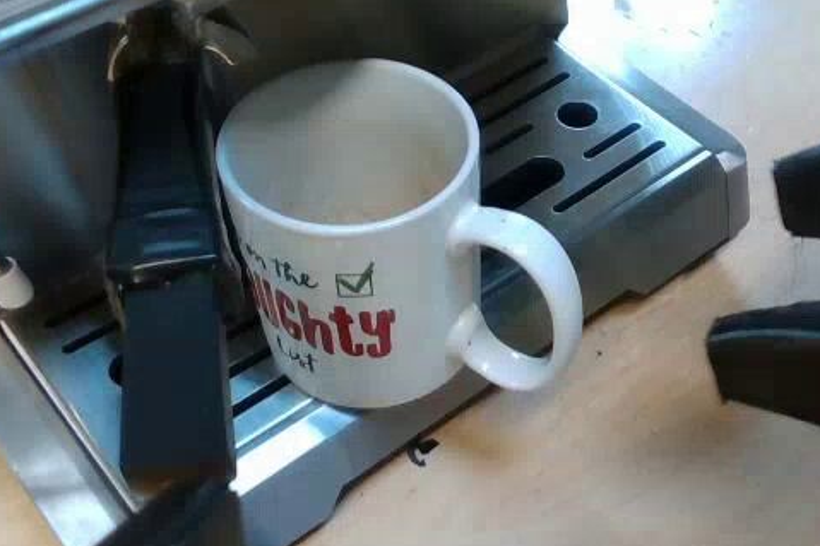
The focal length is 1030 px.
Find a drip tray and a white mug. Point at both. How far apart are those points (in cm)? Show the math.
Drip tray: at (639, 185), depth ≈ 44.6 cm
White mug: at (350, 160), depth ≈ 35.3 cm
Difference in the image plane ≈ 11.0 cm
Depth difference = 44.6 - 35.3 = 9.3 cm
Straight-line distance = √(difference in the image plane² + depth difference²) = √(11.0² + 9.3²) = 14.4 cm
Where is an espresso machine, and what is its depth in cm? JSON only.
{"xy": [125, 5], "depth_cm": 23.3}
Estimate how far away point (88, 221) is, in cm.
38.0
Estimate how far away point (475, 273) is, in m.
0.355
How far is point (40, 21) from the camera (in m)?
0.221
